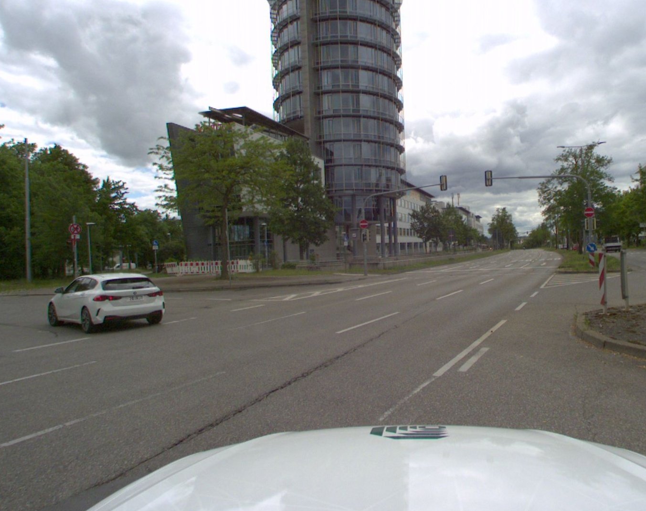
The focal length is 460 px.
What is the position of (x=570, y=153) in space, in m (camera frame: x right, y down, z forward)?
(24.48, -9.93, 42.00)

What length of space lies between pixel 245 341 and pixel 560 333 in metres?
5.94

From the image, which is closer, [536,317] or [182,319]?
[536,317]

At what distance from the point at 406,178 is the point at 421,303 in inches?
2479

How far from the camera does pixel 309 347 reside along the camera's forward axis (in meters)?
8.24

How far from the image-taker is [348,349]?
785 cm

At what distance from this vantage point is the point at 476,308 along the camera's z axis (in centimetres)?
1175

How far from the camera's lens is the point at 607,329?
6918 millimetres

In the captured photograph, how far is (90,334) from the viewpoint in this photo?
42.4 feet

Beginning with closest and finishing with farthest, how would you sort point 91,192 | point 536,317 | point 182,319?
point 536,317 → point 182,319 → point 91,192

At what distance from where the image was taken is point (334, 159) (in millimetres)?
66730

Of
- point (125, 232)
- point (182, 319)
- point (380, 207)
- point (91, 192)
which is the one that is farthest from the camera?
point (380, 207)

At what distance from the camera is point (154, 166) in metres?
29.6

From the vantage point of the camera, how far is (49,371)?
329 inches

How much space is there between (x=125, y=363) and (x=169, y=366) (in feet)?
3.59

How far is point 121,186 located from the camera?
57803 millimetres

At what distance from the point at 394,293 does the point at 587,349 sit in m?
11.8

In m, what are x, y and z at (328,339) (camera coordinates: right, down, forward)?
(0.17, 1.55, 8.79)

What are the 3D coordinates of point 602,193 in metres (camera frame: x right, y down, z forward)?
(20.81, -4.52, 31.35)

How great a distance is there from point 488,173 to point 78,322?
23.3 metres

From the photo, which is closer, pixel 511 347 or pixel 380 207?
pixel 511 347

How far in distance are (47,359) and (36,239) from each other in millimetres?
33806

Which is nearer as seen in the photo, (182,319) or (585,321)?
(585,321)
